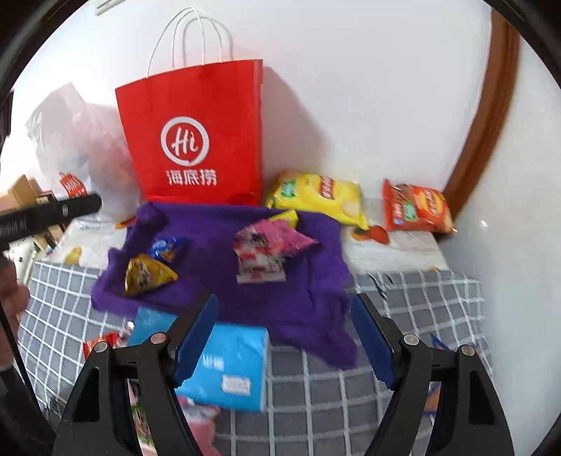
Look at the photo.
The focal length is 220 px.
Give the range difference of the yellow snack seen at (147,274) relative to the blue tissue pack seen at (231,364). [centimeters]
Approx. 7.3 centimeters.
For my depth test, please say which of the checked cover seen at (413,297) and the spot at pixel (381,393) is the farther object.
The checked cover seen at (413,297).
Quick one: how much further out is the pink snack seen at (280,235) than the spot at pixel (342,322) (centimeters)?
Approx. 4.1 centimeters.
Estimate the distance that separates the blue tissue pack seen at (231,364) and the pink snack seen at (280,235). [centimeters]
Approx. 17.3 centimeters.
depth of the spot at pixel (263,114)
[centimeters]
Approx. 34.9 centimeters.
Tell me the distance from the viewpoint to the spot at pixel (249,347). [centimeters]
Approx. 18.6 centimeters.
